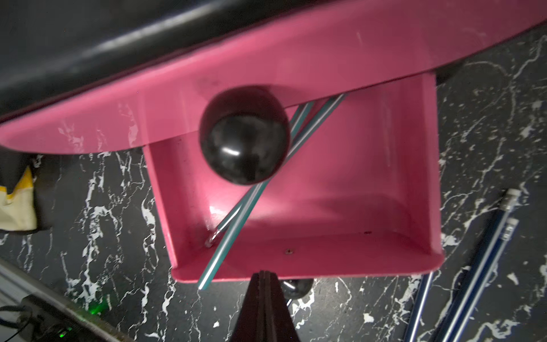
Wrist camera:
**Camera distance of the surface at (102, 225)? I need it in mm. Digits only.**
274

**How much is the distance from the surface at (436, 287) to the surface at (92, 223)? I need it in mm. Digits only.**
433

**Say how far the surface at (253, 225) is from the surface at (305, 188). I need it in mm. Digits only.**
51

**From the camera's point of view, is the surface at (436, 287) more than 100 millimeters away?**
Yes.

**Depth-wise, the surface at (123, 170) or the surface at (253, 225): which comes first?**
surface at (253, 225)

